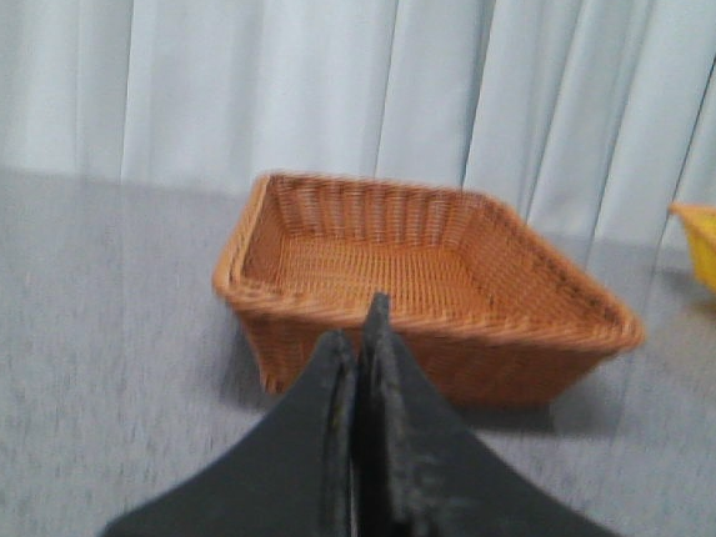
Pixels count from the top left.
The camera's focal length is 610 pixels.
Q1. Please tell me the depth of the point at column 382, row 45 as seen from the camera.
A1. 723 mm

Q2. I'm trying to tell which is farther from the camera, the point at column 336, row 151 or the point at column 652, row 455.
A2. the point at column 336, row 151

Q3. I'd like the distance from the camera to the point at column 519, row 141.
A3. 773 mm

Q4. How far into the scene is the point at column 624, row 8, counting from the camera?
A4. 733 mm

Q5. quick q: the point at column 515, row 90 under 2000 mm from the cam? Answer yes or no.
A5. yes

Q6. need distance the point at column 662, row 61 to the point at column 652, row 455
A6. 584 mm

Q7. What depth would a depth sensor at the camera report for the point at column 662, row 61?
A7. 750 mm

